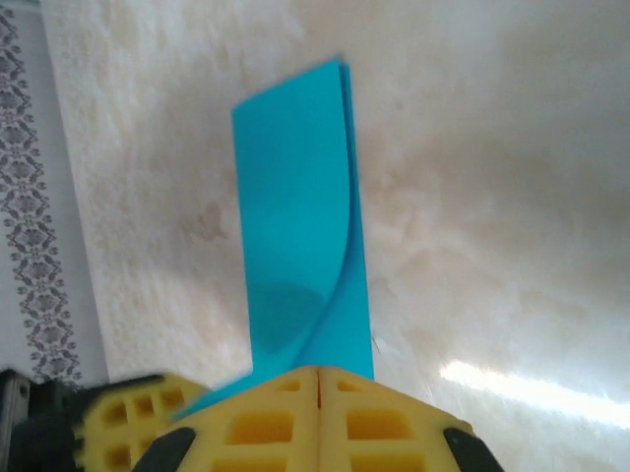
Q1. Compute the depth of pixel (x=275, y=125) in camera coordinates.
A1. 7.9 inches

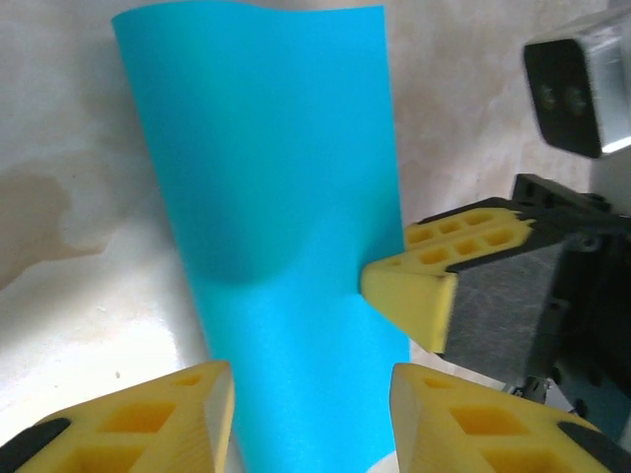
Q2. Compute the depth of pixel (x=254, y=434) in camera coordinates.
A2. 5.7 inches

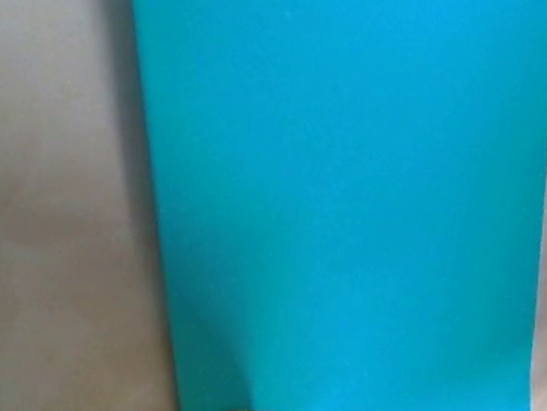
Q3. Compute the depth of pixel (x=36, y=93) in camera coordinates.
A3. 2.5 inches

